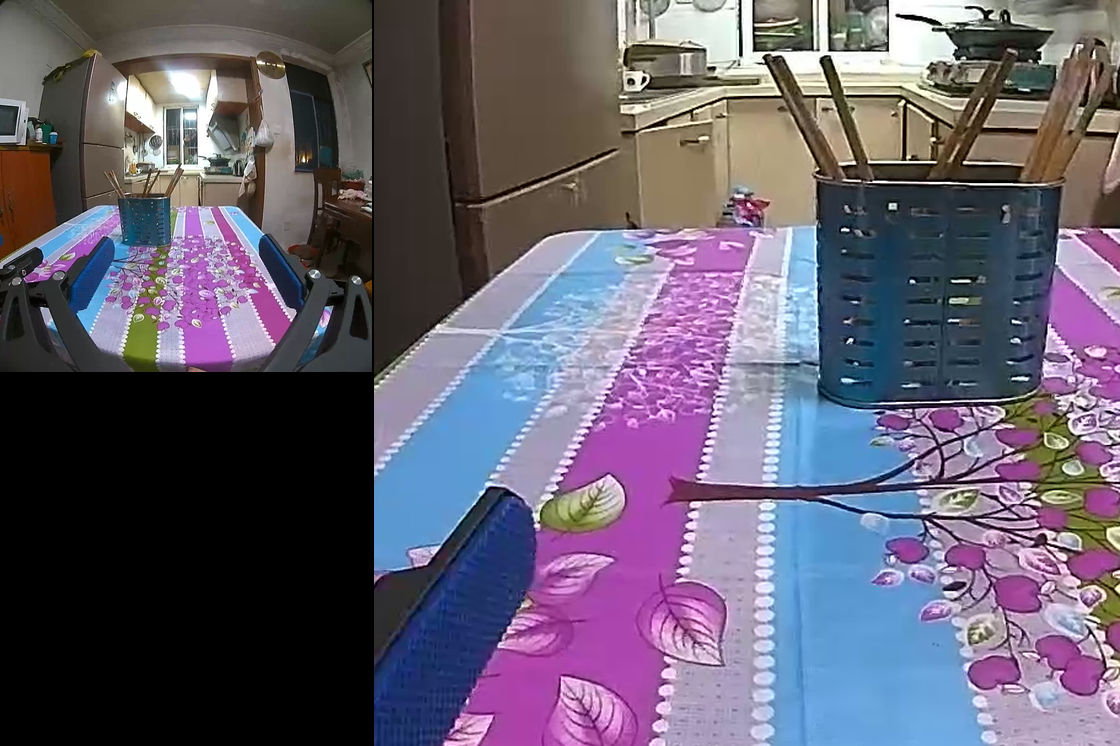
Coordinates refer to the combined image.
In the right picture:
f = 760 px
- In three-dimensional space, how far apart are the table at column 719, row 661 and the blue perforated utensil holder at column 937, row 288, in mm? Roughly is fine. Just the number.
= 253
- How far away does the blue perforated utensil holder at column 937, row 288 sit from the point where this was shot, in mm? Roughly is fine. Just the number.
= 433
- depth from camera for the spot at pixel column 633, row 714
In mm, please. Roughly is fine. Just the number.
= 258
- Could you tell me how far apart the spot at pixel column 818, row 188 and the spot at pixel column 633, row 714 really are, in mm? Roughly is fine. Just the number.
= 306
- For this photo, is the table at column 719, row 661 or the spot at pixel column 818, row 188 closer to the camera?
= table at column 719, row 661
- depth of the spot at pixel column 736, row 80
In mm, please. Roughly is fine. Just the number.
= 3310
